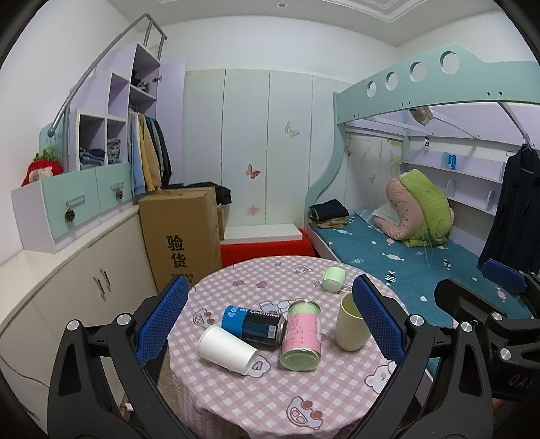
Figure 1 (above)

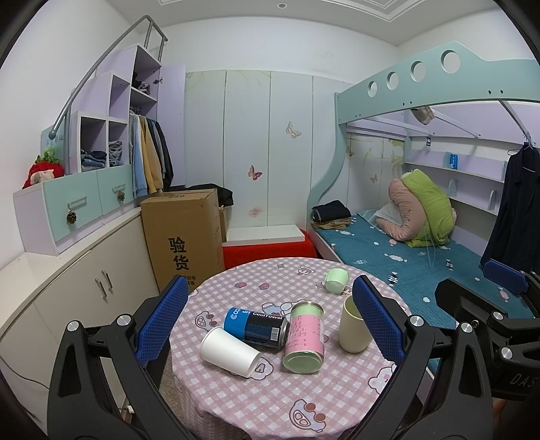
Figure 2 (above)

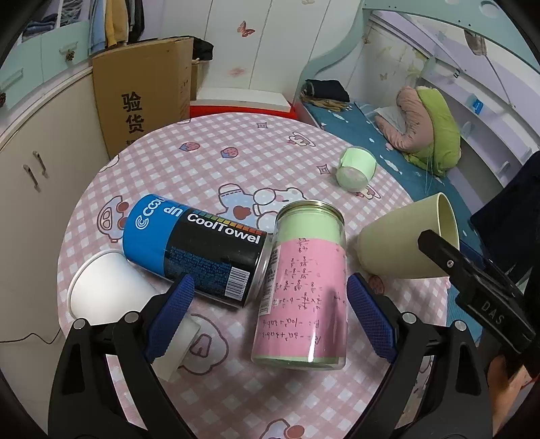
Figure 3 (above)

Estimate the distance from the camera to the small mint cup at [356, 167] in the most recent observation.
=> 0.270 meters.
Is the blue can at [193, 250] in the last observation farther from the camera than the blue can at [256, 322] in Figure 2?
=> No.
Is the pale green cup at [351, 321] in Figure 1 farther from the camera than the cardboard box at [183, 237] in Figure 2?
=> No.
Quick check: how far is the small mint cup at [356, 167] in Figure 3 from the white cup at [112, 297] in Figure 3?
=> 0.308 meters.
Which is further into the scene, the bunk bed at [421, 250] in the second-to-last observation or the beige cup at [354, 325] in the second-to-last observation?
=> The bunk bed.
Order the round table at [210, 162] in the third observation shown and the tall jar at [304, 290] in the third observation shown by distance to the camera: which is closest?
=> The tall jar.
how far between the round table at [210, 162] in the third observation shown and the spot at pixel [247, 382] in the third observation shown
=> 0.274 meters.
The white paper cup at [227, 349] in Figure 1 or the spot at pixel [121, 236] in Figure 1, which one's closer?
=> The white paper cup at [227, 349] in Figure 1.
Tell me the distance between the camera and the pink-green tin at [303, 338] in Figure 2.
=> 0.294 meters.
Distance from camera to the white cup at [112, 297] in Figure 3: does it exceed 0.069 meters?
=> Yes.
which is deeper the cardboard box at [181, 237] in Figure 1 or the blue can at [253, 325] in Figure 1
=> The cardboard box.
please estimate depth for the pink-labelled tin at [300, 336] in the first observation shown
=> 0.298 meters.
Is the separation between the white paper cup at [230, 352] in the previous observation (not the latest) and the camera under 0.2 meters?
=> No.
